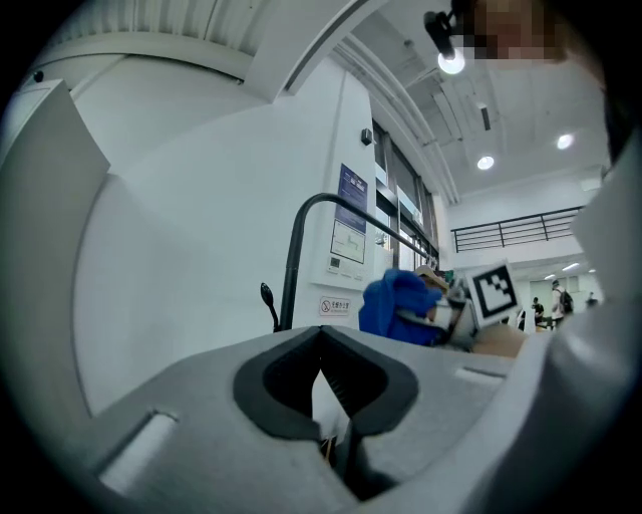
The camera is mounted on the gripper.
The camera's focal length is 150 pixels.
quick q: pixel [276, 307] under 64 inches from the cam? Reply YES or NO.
YES
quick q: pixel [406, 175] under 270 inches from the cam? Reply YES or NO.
YES
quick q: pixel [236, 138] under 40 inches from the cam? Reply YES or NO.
YES
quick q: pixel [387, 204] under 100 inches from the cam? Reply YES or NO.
YES
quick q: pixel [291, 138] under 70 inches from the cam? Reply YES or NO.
YES
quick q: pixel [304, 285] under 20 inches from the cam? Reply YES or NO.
NO
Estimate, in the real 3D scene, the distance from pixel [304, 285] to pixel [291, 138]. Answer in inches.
34.5 inches
